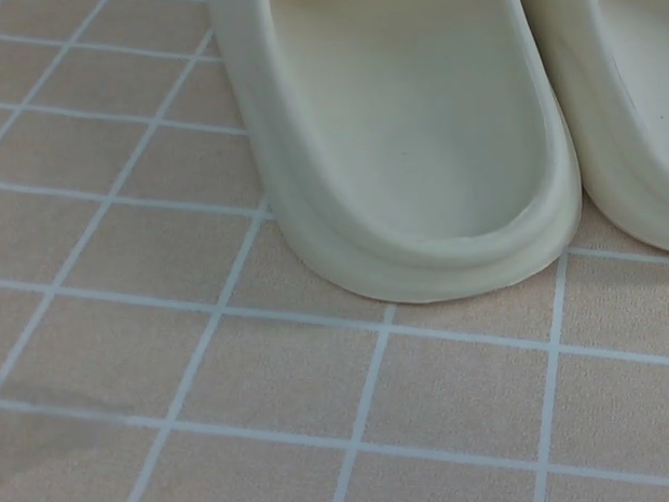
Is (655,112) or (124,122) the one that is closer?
(655,112)

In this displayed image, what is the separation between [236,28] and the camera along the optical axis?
32.4cm

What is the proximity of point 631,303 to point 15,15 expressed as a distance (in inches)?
10.68

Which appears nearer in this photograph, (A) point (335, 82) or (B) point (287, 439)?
(B) point (287, 439)

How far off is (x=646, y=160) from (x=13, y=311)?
0.187m

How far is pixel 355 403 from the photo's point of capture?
261 millimetres

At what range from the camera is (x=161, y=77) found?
0.372 metres

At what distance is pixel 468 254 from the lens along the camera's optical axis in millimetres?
261

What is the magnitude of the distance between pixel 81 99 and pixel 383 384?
0.170 m

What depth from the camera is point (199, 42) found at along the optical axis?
38.6 centimetres

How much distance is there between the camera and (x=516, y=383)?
0.260 metres

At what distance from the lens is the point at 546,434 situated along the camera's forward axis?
248 mm

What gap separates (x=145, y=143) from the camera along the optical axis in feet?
1.134

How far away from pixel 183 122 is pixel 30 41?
83mm

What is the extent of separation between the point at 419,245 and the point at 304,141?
49 mm

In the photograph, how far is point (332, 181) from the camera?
0.275 meters

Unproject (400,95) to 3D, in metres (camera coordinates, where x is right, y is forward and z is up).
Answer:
(0.022, 0.324, 0.052)

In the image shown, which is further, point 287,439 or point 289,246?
point 289,246

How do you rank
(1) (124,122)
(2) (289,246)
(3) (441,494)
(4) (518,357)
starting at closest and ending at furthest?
(3) (441,494)
(4) (518,357)
(2) (289,246)
(1) (124,122)

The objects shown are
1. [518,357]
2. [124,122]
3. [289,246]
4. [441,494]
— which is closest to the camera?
[441,494]

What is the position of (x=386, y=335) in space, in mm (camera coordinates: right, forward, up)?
(15, 277, -24)

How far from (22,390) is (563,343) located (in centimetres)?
14.6

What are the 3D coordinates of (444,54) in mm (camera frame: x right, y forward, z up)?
(37, 333, 68)
